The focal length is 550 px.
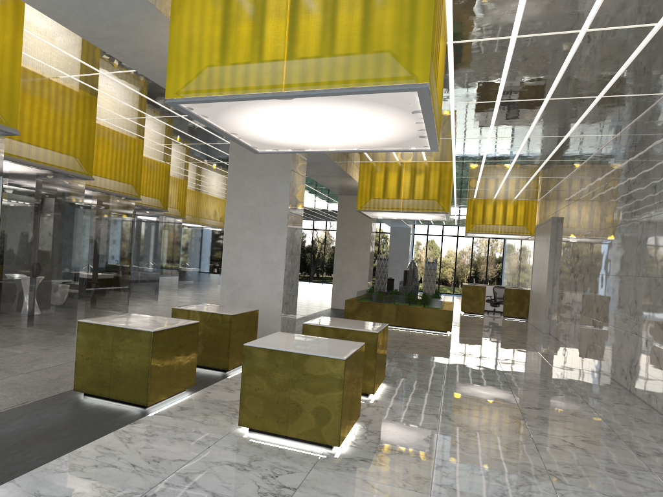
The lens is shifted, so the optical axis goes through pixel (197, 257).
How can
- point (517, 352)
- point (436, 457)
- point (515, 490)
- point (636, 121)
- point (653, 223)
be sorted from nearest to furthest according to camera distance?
point (515, 490)
point (436, 457)
point (653, 223)
point (636, 121)
point (517, 352)

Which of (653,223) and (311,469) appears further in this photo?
(653,223)

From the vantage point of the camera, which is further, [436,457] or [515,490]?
[436,457]

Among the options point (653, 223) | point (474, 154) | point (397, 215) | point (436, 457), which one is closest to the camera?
point (436, 457)

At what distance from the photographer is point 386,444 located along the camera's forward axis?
7059 millimetres

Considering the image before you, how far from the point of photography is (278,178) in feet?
43.3

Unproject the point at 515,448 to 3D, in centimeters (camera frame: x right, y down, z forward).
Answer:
(415, 251, 723)

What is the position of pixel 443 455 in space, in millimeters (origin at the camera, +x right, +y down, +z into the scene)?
(3004, 2439, 6769)

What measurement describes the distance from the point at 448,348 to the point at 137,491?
43.0 ft

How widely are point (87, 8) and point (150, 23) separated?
875mm

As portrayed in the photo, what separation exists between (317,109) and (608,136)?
1155 centimetres

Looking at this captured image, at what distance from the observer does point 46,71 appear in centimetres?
1182

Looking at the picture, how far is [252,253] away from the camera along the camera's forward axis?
1343 centimetres

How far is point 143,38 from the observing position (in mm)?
8126

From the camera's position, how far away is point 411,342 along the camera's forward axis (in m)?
16.6

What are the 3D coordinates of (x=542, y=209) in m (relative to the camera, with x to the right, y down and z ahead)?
(15.99, -2.17, 25.55)

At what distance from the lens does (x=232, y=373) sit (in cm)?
1061

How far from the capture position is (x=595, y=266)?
15.0 meters

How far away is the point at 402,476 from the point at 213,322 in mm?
4996

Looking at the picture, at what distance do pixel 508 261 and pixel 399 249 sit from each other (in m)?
8.09

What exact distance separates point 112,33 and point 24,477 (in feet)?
19.7

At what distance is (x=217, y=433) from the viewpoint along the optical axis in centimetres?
701

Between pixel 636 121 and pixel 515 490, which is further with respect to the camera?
pixel 636 121
